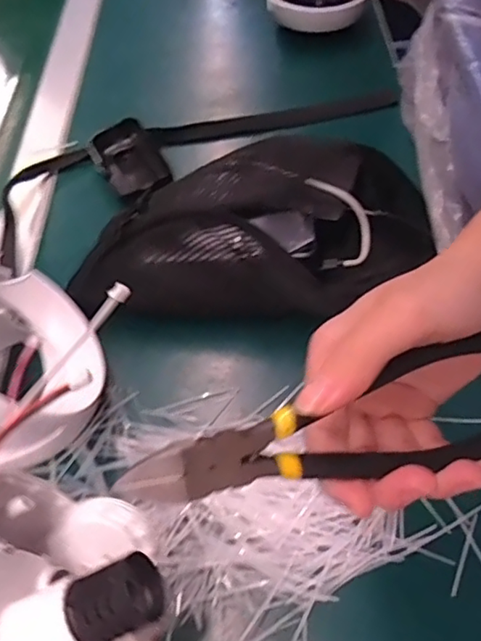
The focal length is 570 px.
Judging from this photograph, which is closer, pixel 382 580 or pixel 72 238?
pixel 382 580

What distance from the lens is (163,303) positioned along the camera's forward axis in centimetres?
42.6

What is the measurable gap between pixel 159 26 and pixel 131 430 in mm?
657

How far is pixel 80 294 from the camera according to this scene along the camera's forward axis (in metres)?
0.419

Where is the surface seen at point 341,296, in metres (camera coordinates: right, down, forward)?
(0.069, -0.016, 0.386)

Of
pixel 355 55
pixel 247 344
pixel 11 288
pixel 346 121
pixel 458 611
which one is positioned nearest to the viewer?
pixel 458 611

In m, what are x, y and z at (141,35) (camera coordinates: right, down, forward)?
(-0.133, -0.384, 0.810)

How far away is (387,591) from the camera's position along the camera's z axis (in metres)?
0.305

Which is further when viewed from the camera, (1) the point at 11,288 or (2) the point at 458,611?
(1) the point at 11,288

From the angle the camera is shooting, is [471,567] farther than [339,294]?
No

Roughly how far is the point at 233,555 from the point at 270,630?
44mm

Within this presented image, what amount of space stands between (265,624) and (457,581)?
0.108m

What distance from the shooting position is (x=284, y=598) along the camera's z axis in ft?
0.988

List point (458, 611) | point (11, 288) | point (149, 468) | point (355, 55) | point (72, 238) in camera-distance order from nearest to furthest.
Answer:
point (149, 468)
point (458, 611)
point (11, 288)
point (72, 238)
point (355, 55)

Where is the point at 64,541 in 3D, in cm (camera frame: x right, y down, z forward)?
(-7.2, 9.2, 23.8)

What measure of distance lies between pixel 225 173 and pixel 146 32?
0.422 m

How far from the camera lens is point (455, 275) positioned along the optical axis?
20.9 cm

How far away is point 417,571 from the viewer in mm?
306

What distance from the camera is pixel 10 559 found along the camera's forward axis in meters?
0.204

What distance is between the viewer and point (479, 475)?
0.671ft

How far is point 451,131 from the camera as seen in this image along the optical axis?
42.2 cm

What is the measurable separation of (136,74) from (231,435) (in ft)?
2.398

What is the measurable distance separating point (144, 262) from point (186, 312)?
46 mm
